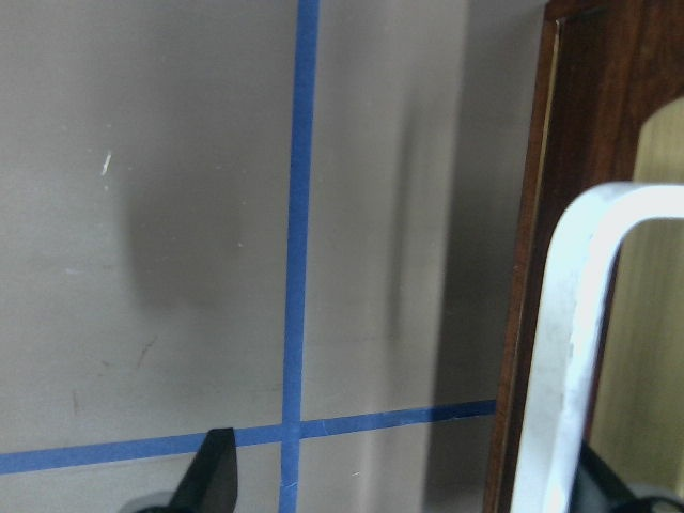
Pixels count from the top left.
How far off is the spot at pixel [618, 296] from whoever took this picture?
[A] 104 mm [B] 177 mm
Answer: B
In three-dimensional space, how far apart are the spot at pixel [361, 62] and the spot at pixel [564, 102]?
[A] 54 mm [B] 105 mm
Answer: B
Judging from the image, how far is the spot at pixel [164, 42] from the spot at pixel [579, 351]?
[A] 195 mm [B] 94 mm
Answer: A
What's the distance between the spot at pixel [466, 62] and the spot at pixel [207, 338]?
[A] 133 mm [B] 190 mm [C] 92 mm
Answer: B
whether the spot at pixel [579, 351] is farther from the viewer than the spot at pixel [564, 102]
[A] No [B] Yes
Answer: A
What's the depth of the spot at pixel [164, 42] in this frame?
[A] 207 mm [B] 399 mm
Answer: A
